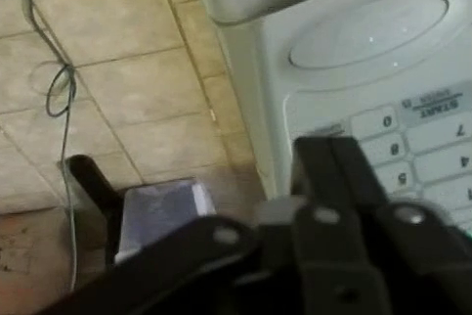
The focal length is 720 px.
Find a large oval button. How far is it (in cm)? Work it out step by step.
Position in the image: (370, 29)
Opposite edges: (289, 55), (447, 5)
Size in pixels = sqrt((447 - 289)^2 + (55 - 5)^2) = 166 px
Real size: about 6.3 cm
Distance = focal length * real size / size in pixels = 720 * 6.3 / 166 = 27.3 cm
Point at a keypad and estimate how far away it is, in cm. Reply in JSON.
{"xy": [445, 147], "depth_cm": 24.8}
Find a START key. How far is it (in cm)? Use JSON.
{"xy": [436, 104], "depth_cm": 25.6}
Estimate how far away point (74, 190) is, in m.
2.49
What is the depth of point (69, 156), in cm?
231.0
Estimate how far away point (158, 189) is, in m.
2.50
